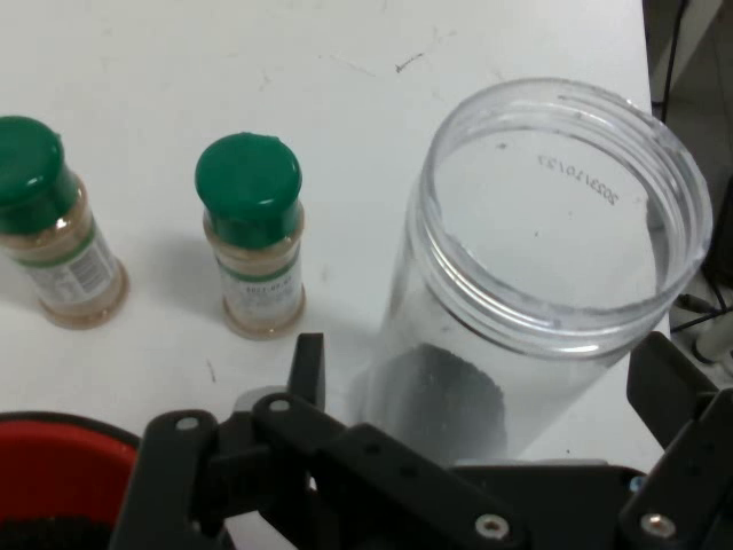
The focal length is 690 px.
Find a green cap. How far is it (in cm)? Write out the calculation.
Position in the image: (247, 172)
Edge pixels: (247, 133), (247, 248)
Apparent size = 248 - 133 = 115 px
Real size ≈ 4.0 cm
Distance from the camera = focal length × real size / apparent size = 690 × 4.0 / 115 = 24.0 cm
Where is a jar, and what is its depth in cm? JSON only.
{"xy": [52, 237], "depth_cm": 25.3}
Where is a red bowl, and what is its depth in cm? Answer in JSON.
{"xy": [67, 464], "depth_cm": 23.9}
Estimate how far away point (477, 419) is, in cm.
18.9
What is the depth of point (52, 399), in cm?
29.7
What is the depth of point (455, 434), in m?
0.20
